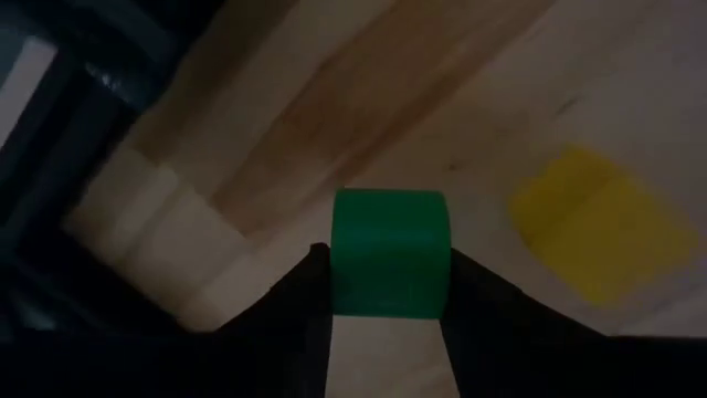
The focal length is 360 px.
What's the distance to the spot at pixel <172, 296> from the camera position?
A: 0.26 metres
B: 0.15 metres
C: 0.46 metres
=> B
When you look at this photo, can you tell me which of the two, the spot at pixel <581, 134> or the spot at pixel <317, 375>, is positioned farther away from the camera that took it?
A: the spot at pixel <317, 375>
B: the spot at pixel <581, 134>
=> B
Between the green block located at <389, 253> and the spot at pixel <317, 375>, what's the distance?
A: 0.03 metres
B: 0.06 metres
=> A
